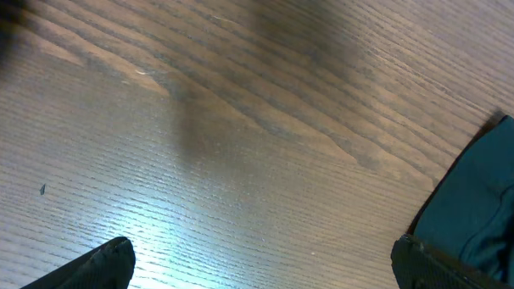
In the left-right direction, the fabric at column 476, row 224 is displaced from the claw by 201 mm right.
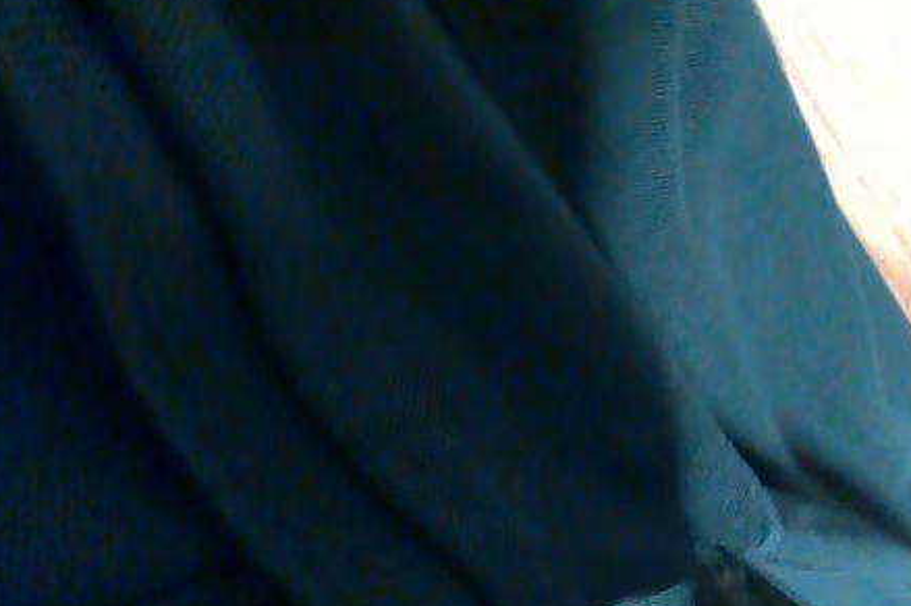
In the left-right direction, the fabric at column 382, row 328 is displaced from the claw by 21 mm left.
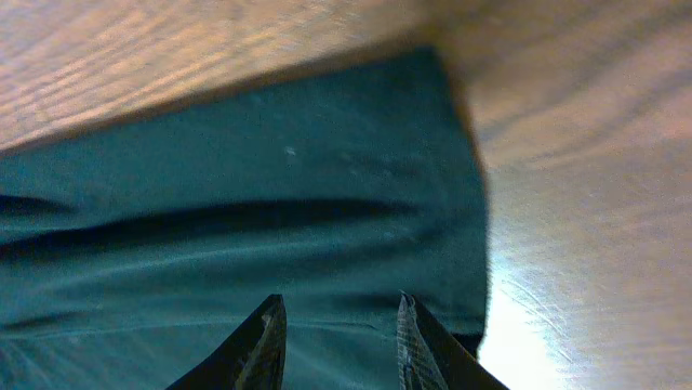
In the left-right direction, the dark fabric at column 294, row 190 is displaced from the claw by 25 mm left.
